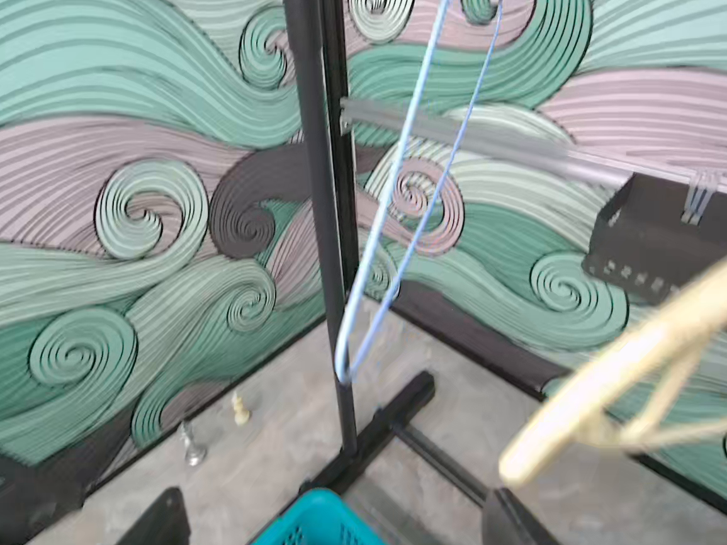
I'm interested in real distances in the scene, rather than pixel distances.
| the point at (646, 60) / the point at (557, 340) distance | 386 millimetres |
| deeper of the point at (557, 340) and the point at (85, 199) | the point at (557, 340) |
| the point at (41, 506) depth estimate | 224 millimetres |
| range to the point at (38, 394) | 558 millimetres |
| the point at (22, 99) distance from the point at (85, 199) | 123 millimetres |
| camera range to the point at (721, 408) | 585 millimetres |
